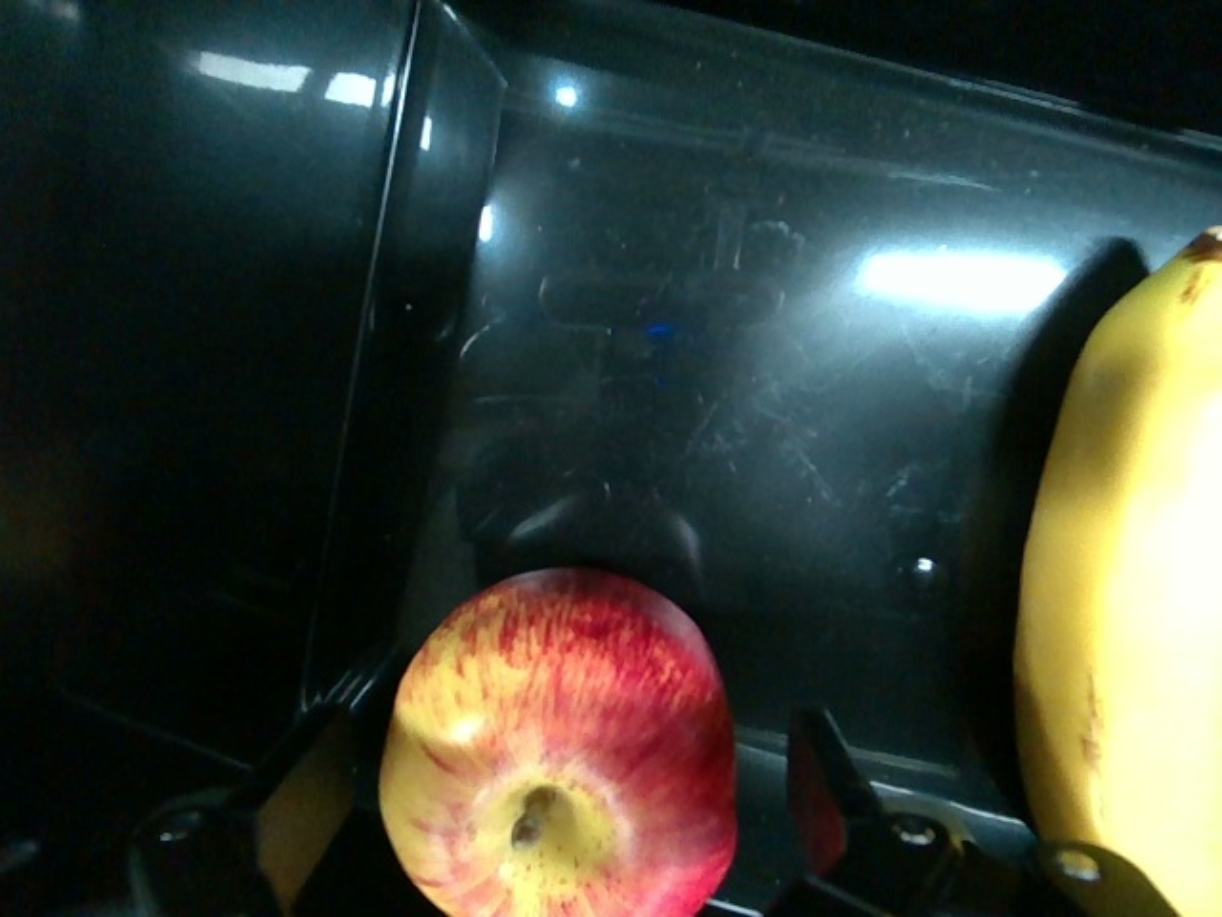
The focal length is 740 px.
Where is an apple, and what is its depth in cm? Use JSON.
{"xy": [562, 744], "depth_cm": 12.7}
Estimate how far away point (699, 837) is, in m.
0.13
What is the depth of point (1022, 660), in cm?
16.7
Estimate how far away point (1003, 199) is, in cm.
16.3
